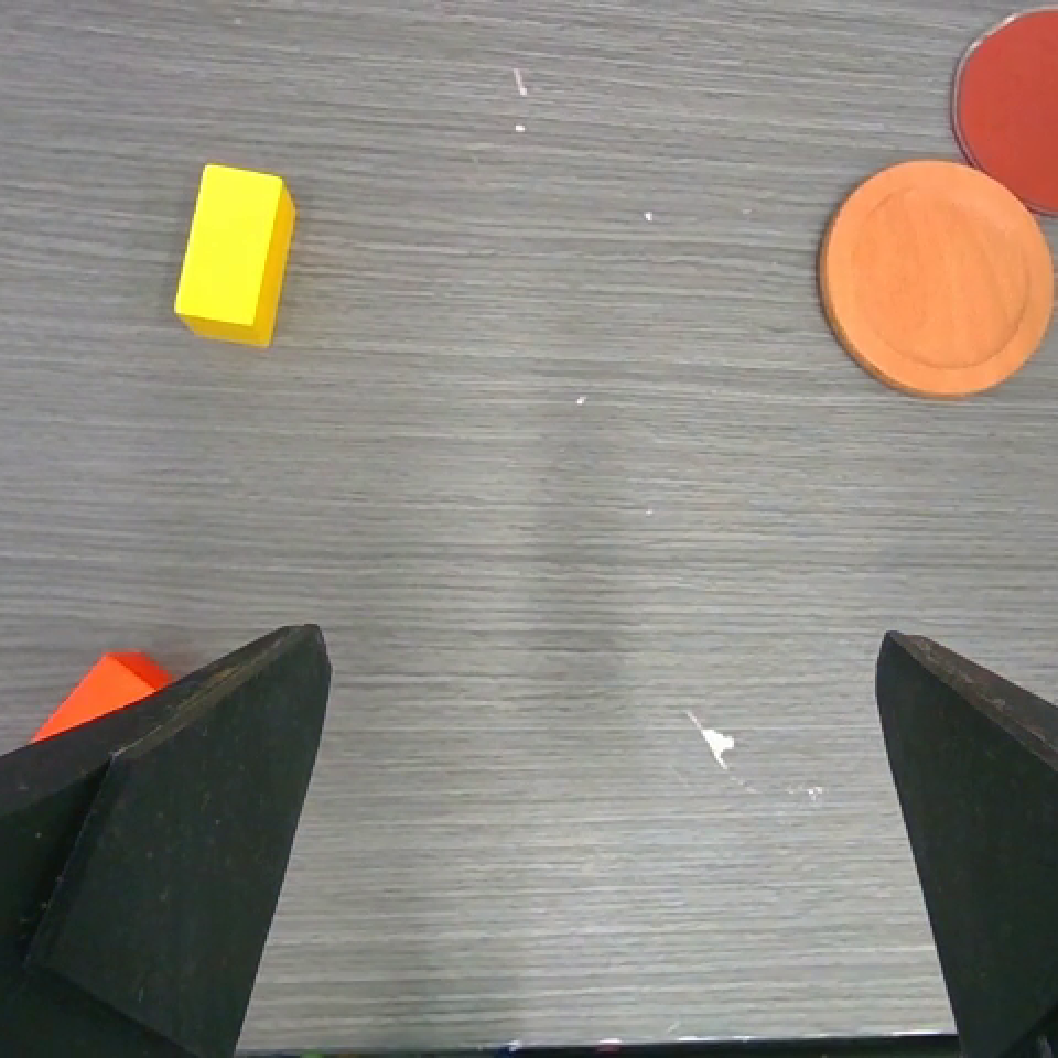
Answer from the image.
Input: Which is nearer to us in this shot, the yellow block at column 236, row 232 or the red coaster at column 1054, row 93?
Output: The yellow block
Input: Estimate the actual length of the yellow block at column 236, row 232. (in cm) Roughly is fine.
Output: 5 cm
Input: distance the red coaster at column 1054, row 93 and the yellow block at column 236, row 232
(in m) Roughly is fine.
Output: 0.31 m
